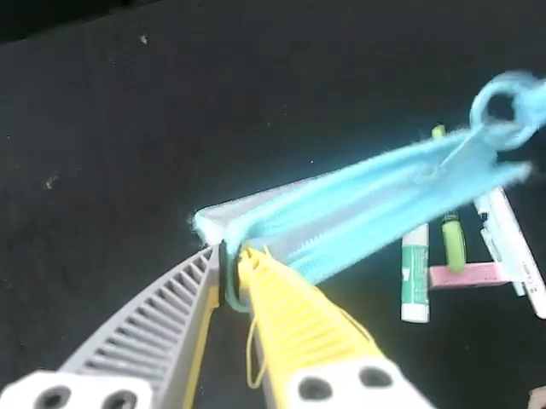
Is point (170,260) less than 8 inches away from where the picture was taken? no
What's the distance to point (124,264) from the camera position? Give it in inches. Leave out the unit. 12.1
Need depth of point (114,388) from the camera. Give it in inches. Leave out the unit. 2.8
